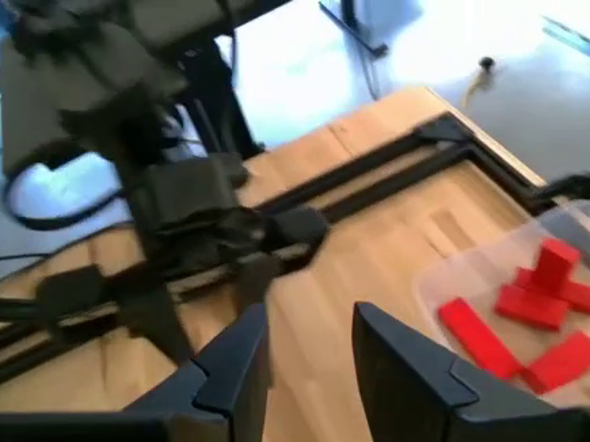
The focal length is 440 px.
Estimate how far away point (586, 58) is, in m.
1.90
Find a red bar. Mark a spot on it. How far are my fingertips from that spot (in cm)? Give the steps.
Where the fingertips would meet: pixel (315, 320), depth ≈ 10.9 cm
Red bar: pixel (483, 345), depth ≈ 41.8 cm
Forward = object depth - fingertip depth = 41.8 - 10.9 = 30.9 cm
Right of the fingertips ≈ 19.1 cm
Down from the fingertips ≈ 7.7 cm
Total distance = sqrt(forward^2 + right^2 + down^2) = sqrt(30.9^2 + 19.1^2 + 7.7^2) = 37.1 cm
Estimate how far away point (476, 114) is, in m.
1.86
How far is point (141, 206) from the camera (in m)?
0.27
